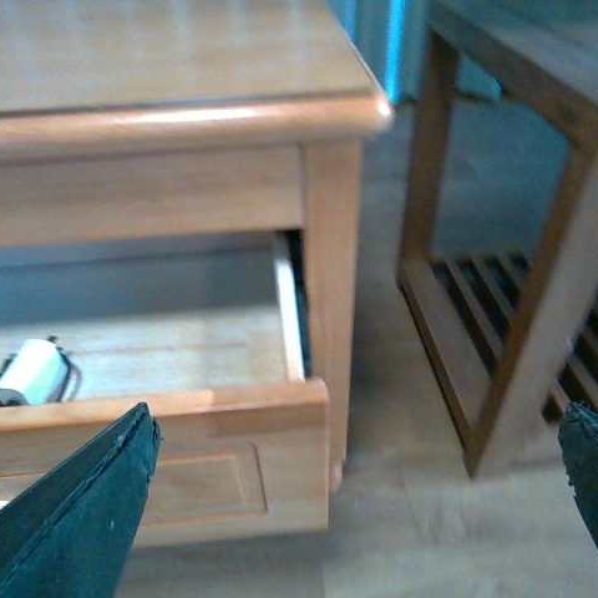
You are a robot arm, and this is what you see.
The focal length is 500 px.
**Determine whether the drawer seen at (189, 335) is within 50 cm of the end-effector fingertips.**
yes

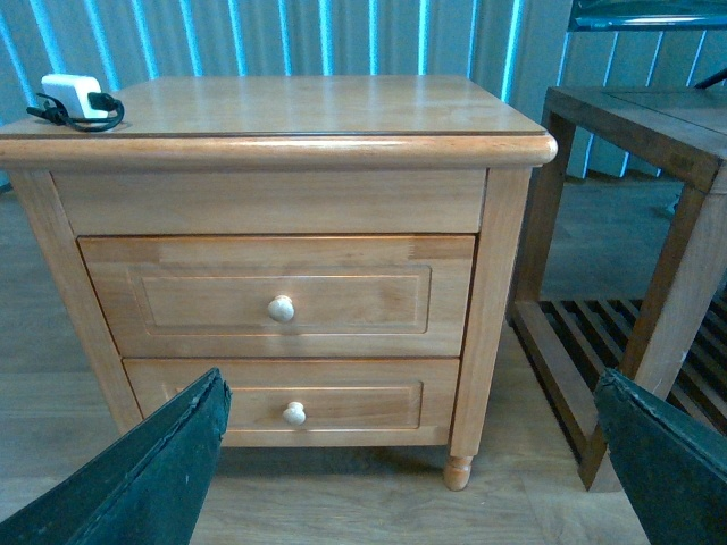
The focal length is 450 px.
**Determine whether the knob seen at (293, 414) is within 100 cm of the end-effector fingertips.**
yes

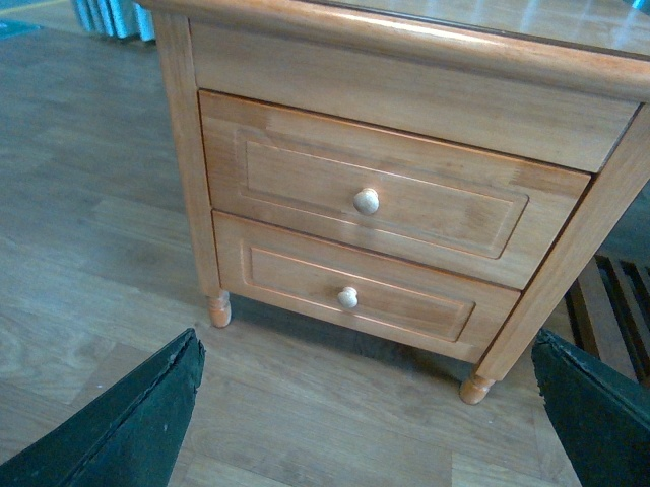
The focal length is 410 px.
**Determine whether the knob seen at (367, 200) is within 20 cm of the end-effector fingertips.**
no

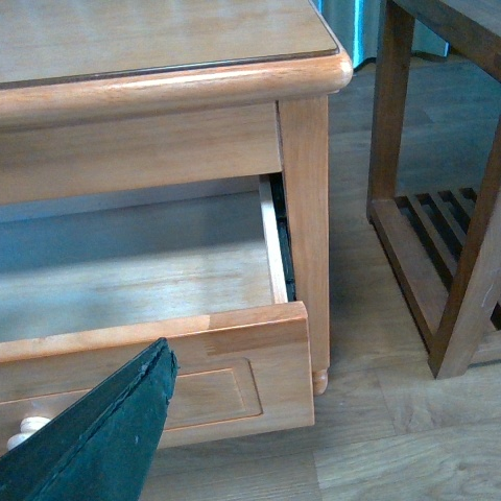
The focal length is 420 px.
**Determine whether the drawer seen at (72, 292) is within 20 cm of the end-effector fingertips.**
no

